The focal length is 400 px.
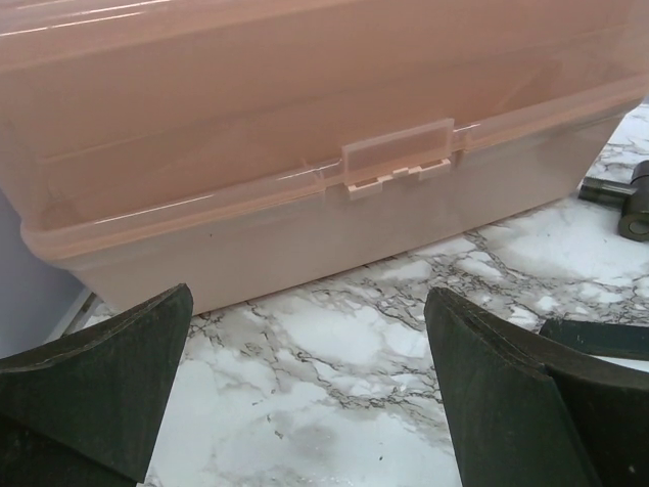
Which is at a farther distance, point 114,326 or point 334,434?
point 334,434

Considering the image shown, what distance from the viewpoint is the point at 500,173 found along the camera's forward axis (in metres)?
0.29

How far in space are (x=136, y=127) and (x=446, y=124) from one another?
0.17m

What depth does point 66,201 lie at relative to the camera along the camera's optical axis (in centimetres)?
20.3

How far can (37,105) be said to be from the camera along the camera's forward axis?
173mm

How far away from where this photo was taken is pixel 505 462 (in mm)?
85

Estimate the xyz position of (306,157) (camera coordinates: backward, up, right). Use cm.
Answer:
(-22.4, 4.8, -1.0)

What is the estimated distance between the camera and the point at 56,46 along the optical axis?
163 mm

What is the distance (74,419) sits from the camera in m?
0.08

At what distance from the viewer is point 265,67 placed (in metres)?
0.19

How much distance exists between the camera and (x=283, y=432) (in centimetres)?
24.7

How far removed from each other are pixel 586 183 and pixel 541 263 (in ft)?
0.33

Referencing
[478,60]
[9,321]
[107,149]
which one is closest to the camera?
[107,149]

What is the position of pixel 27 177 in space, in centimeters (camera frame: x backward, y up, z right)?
(-19.1, 3.2, -14.3)

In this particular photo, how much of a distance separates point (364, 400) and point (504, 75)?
21.6cm

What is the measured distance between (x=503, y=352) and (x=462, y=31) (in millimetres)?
186

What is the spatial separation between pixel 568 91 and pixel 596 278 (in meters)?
0.14

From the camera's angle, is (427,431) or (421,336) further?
(421,336)

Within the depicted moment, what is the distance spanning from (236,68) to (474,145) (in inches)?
5.92

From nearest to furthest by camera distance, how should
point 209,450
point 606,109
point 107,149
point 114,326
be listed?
1. point 114,326
2. point 107,149
3. point 209,450
4. point 606,109

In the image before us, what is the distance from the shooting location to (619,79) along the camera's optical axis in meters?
0.27

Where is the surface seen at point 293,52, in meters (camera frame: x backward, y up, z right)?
(-0.190, 0.091, -0.015)
